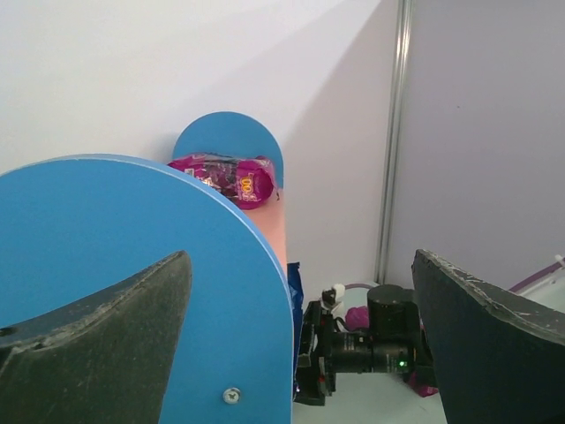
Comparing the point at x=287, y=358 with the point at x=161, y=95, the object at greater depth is the point at x=161, y=95.
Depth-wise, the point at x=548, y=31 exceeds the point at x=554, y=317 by 676 millimetres.
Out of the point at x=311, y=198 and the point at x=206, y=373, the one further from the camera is the point at x=311, y=198.
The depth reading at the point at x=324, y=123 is 968 millimetres.
